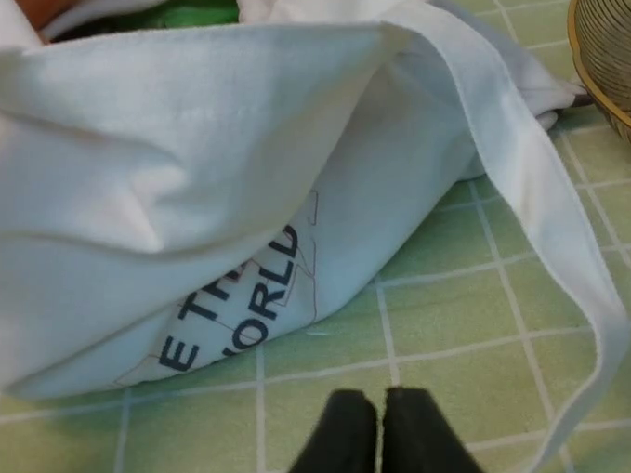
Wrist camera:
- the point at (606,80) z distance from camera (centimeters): 37.8
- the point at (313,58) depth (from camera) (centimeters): 23.4
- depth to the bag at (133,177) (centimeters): 23.0
